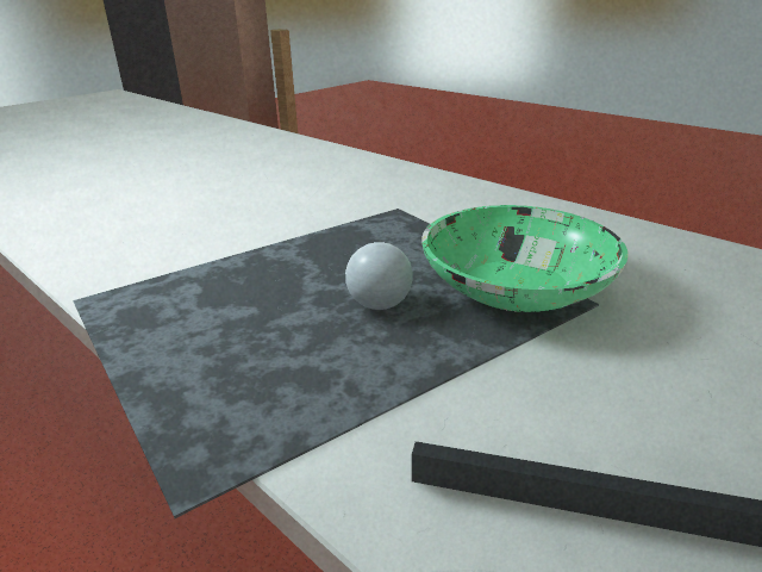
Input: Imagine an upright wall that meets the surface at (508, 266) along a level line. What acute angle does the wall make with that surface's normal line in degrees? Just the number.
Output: 1
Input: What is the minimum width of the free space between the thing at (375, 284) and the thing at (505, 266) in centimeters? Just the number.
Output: 1.5
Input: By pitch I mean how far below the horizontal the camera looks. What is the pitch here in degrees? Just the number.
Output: 29
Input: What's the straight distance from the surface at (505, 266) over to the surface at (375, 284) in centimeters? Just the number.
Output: 15.4
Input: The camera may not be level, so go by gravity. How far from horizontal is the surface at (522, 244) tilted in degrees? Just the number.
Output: 39
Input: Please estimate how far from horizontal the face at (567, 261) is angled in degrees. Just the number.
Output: 37
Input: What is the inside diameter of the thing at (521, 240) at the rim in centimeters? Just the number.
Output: 16.4
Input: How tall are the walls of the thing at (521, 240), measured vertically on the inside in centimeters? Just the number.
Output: 4.2
